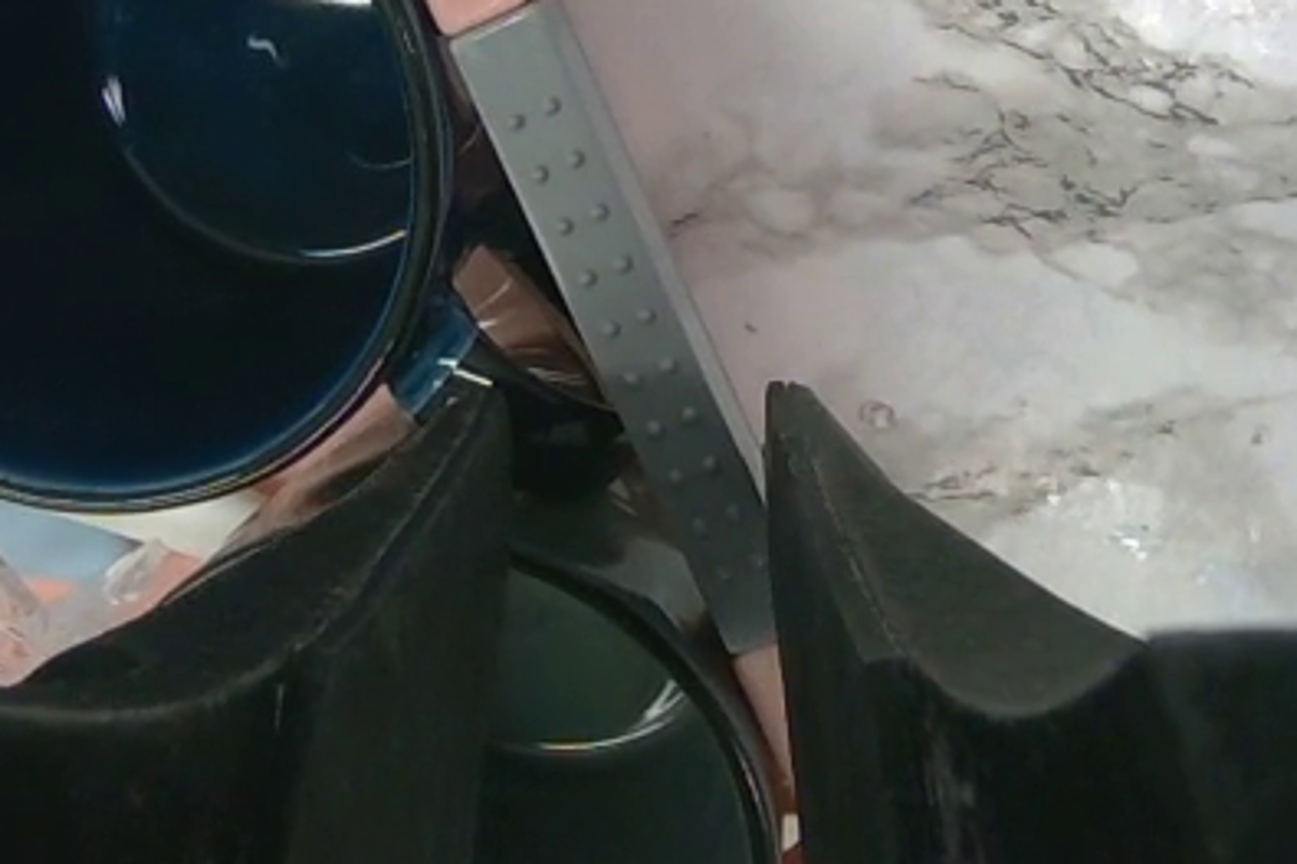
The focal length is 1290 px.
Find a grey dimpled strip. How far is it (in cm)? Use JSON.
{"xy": [530, 80], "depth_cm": 13.9}
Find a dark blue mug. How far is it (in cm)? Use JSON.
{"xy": [64, 106], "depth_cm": 20.3}
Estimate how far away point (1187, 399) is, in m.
0.224
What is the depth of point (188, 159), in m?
0.220
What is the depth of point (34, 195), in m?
0.193
